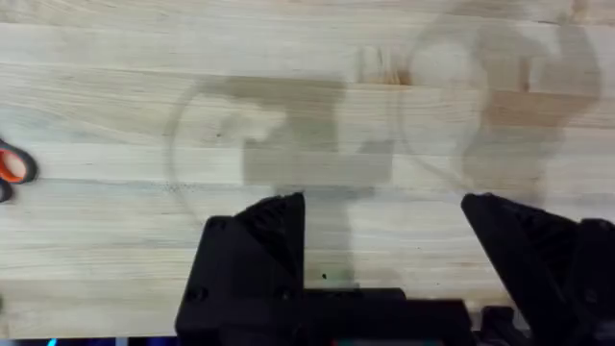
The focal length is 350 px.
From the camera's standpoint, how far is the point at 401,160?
0.48m

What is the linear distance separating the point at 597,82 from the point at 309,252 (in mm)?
461

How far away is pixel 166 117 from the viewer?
0.44 metres

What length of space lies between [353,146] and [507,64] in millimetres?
234

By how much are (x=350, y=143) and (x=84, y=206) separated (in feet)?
1.17

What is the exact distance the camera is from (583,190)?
50.9cm

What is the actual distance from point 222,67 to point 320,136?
0.497ft

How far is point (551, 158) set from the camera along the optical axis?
19.54 inches

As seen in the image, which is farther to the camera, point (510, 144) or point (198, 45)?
point (510, 144)

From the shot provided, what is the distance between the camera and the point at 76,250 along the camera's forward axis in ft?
1.51

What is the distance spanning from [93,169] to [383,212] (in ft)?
1.27

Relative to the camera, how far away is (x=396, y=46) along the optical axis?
1.479 ft

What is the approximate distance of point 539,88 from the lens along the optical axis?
1.565 feet

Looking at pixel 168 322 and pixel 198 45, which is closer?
pixel 198 45

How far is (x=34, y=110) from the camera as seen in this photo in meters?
0.43

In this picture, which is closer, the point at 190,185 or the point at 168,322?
the point at 190,185

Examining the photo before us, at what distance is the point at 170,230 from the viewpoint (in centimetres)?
46.8

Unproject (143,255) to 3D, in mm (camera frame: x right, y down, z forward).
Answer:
(-216, 106, 470)

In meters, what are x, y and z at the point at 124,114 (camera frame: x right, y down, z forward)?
(-0.225, -0.077, 0.437)

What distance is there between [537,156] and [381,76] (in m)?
0.25

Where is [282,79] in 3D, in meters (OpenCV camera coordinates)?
(-0.029, -0.124, 0.446)
